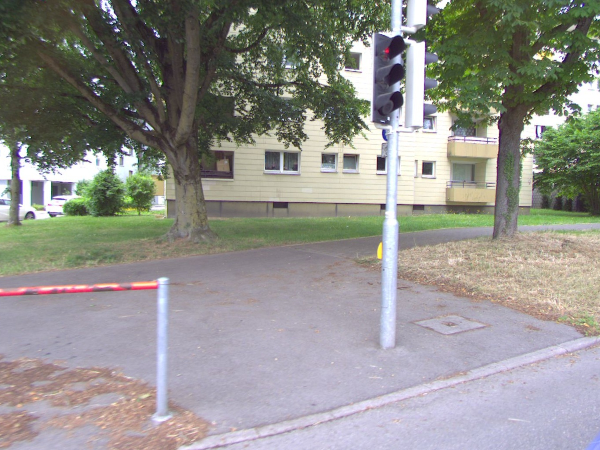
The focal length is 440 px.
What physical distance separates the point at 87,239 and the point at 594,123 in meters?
27.8

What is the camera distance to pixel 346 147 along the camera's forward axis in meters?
23.2

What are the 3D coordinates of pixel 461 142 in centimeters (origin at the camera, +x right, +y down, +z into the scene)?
(954, -473, 2637)

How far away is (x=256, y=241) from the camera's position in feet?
39.4

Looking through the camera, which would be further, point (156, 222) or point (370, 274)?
point (156, 222)

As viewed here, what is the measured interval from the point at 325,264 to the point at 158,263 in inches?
136

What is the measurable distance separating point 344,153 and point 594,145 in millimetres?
14769

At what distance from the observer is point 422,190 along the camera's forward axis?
26.6 meters

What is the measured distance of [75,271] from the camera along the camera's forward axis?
794cm

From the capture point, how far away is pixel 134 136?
34.4 feet

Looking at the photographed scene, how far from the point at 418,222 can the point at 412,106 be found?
1402 cm

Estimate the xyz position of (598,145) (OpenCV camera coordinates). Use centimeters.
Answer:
(1710, -440, 2621)

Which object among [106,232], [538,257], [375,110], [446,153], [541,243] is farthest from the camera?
[446,153]

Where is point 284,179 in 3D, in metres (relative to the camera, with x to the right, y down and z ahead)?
(-0.82, -2.25, 22.29)

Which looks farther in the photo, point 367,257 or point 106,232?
point 106,232

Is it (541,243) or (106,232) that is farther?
(106,232)

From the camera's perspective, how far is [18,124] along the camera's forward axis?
11.3 meters

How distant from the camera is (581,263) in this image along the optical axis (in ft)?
27.1

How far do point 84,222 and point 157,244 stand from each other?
902 centimetres

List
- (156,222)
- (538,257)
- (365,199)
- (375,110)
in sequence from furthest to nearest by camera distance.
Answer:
(365,199)
(156,222)
(538,257)
(375,110)

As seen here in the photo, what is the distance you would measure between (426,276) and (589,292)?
235cm

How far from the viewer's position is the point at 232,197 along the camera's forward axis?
2147 centimetres

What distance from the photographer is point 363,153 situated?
2356cm
